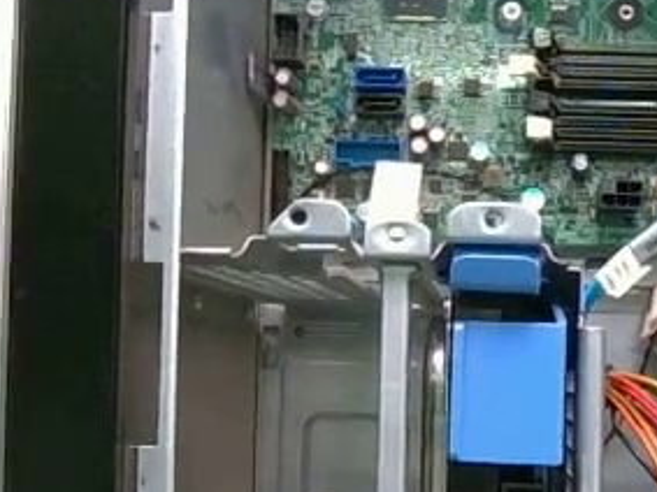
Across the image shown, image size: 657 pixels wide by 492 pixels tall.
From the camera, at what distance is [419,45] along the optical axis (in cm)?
32.2

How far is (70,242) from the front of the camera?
0.545ft

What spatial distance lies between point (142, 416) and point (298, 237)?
4.3 cm

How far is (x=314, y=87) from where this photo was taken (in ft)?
1.069

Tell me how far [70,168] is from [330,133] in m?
0.163

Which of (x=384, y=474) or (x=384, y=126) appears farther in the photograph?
(x=384, y=126)

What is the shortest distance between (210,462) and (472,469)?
0.121 m

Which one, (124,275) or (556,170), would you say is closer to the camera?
(124,275)

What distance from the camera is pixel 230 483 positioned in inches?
11.58

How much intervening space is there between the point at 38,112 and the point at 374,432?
0.188 meters

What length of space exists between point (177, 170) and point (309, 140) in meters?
0.155

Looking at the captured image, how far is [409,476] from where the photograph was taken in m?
0.173

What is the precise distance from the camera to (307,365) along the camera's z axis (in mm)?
329

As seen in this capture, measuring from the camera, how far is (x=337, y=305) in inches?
12.52

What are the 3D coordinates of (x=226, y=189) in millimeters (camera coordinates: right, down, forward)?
(-30, -16, 289)

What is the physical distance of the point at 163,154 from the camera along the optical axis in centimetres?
17.2

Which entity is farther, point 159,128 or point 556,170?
point 556,170

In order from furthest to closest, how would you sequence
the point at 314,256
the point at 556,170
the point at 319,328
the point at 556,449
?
the point at 319,328 > the point at 556,170 > the point at 314,256 > the point at 556,449

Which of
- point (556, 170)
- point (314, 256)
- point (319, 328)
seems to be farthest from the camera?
point (319, 328)

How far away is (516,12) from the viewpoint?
0.316 meters

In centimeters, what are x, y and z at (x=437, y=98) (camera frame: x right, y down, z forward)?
(3.8, -5.0, 31.8)

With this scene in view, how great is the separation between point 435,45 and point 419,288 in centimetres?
16.4

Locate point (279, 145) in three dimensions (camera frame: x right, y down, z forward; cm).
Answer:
(-1.5, -3.4, 32.5)
